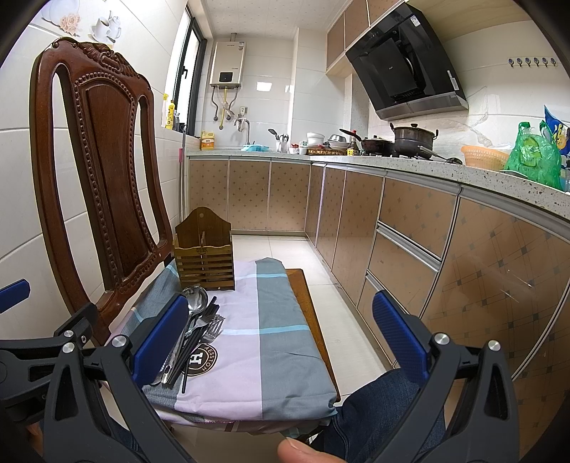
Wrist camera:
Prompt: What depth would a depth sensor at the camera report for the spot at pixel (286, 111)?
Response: ~2.17 metres

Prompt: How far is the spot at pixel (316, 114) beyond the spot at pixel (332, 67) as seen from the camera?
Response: ~0.34 metres

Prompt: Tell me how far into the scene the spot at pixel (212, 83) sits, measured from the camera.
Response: ~1.90 metres

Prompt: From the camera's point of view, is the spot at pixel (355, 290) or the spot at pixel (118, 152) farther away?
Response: The spot at pixel (355, 290)

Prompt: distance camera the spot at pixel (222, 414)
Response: ~0.22 metres

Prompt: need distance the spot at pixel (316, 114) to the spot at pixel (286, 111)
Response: ~0.38 metres

